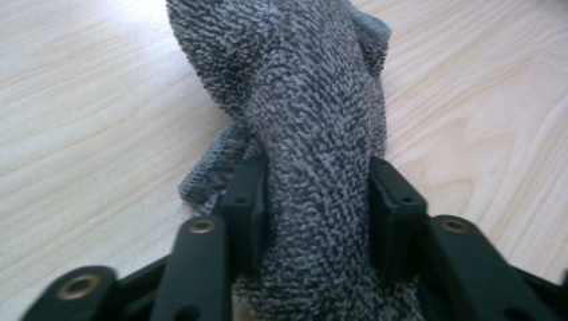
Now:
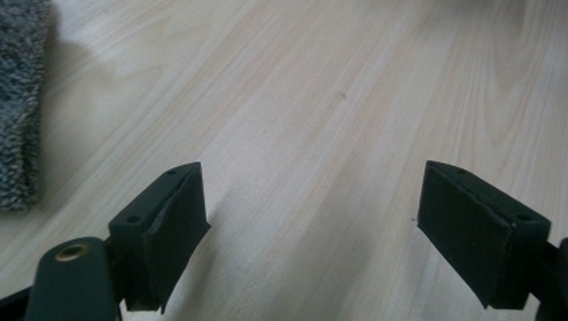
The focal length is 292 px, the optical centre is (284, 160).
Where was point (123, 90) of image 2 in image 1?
[439, 202]
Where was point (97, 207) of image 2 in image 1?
out of view
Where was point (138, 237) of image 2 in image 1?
on the gripper
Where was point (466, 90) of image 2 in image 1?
out of view
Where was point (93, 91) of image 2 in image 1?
hidden
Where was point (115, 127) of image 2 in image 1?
hidden
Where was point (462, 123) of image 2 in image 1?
out of view
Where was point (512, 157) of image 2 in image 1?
out of view
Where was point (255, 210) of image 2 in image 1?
out of view
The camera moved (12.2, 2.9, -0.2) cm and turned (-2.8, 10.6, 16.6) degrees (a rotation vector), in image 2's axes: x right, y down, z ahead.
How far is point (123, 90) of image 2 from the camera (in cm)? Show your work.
In image 1: (439, 202)
Lens distortion: small
Without the rotation = (439, 202) rotated by (2.8, -10.6, -16.6) degrees = (379, 150)
Shift in x = 379 - 123 = 256 px
Pixels from centre = 379 - 284 = 95 px
Depth = (focal length * move right - pixels from centre * move ahead) / shift = (292 * 12.2 - 95 * (-0.2)) / 256 = (3562.4 - (-19)) / 256 = 3581.4 / 256 = 14.0 cm
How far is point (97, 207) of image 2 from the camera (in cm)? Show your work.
In image 1: out of view, so can't triangulate
Estimated depth ≈ 11.3 cm
